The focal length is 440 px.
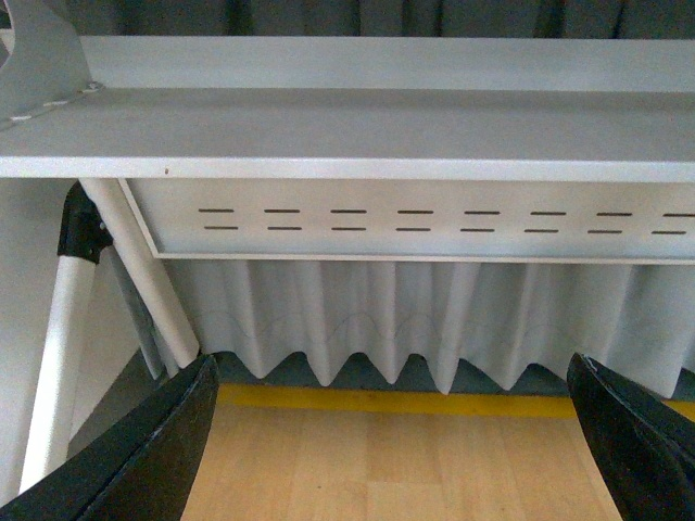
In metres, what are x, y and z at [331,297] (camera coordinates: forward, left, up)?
(0.739, 0.026, -0.053)

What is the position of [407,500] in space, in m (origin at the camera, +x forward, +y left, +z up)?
(0.649, -0.091, -0.353)

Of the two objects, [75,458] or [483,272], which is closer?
[75,458]

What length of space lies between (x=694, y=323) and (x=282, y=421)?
67.5 cm

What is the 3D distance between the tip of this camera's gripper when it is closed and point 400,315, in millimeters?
632

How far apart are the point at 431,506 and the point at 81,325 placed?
21.39 inches

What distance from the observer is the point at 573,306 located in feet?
2.322

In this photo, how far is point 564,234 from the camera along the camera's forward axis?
1.963ft

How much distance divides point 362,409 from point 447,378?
0.166 meters

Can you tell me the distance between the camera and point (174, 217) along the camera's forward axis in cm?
55.0

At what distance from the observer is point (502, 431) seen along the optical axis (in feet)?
2.463

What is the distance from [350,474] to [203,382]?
672mm

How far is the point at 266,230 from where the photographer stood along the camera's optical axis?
58.6 cm

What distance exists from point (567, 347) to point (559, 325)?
0.131 ft

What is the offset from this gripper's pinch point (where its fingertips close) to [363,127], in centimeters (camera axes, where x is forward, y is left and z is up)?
(33.5, -0.7, 16.2)

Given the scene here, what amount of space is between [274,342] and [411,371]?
0.262 meters

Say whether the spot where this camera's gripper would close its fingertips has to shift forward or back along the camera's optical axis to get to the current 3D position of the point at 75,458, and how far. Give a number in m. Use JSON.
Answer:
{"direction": "back", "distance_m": 0.035}

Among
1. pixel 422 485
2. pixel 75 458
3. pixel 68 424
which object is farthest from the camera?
pixel 422 485

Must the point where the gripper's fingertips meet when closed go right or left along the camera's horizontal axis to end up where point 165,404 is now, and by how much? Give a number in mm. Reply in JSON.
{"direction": "left", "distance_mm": 43}

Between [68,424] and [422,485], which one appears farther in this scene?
[422,485]

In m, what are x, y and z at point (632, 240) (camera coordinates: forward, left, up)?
(0.607, -0.403, 0.037)

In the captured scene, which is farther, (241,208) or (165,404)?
(241,208)

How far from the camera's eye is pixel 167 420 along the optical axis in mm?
77

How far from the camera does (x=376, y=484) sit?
674 millimetres

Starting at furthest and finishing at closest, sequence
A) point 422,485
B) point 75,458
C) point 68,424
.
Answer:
point 422,485 → point 68,424 → point 75,458

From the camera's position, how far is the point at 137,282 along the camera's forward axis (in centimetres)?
58.3

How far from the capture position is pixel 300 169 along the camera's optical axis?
355 mm
